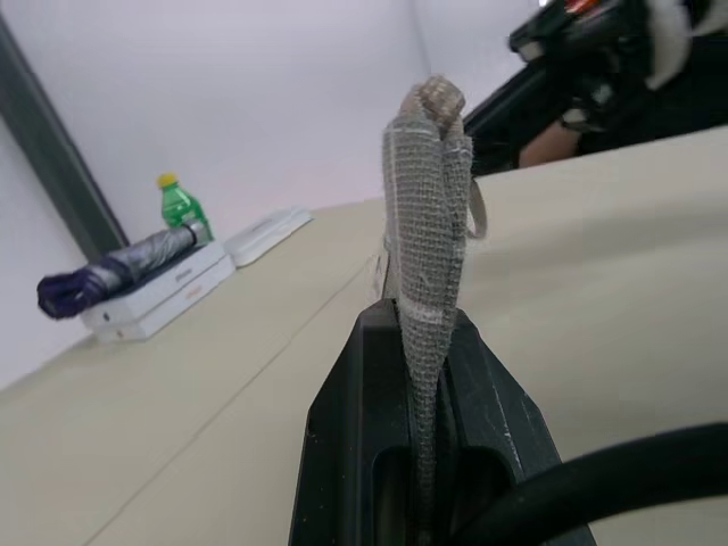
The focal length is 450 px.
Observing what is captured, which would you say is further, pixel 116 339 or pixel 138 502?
pixel 116 339

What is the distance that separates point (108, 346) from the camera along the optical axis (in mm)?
536

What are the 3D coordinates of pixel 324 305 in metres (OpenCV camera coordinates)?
(-0.036, 0.029, 0.429)

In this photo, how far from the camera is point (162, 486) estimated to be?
0.874 ft

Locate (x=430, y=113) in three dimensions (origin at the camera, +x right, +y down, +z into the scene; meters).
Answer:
(0.011, -0.026, 0.073)

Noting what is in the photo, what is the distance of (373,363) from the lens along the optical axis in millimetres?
63

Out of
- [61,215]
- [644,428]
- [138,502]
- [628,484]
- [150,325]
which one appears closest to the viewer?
[628,484]

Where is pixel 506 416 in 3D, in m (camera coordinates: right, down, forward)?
(0.019, 0.019, 0.059)

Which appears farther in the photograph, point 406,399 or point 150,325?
point 150,325

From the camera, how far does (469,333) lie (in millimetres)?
69

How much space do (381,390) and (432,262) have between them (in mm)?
19

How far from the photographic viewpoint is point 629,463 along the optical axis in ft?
0.157

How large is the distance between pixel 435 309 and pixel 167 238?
1.952ft

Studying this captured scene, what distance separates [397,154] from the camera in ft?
0.226

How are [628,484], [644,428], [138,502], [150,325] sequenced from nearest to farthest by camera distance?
1. [628,484]
2. [644,428]
3. [138,502]
4. [150,325]

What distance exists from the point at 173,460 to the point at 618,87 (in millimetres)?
325

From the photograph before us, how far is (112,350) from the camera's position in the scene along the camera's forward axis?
51.5 centimetres

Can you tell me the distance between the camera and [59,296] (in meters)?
0.476

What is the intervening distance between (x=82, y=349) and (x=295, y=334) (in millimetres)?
334

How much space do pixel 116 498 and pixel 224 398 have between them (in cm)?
9.0

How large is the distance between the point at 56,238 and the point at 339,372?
38.41 inches

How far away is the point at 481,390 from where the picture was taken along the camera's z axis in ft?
0.201

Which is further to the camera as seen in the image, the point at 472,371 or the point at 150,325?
the point at 150,325
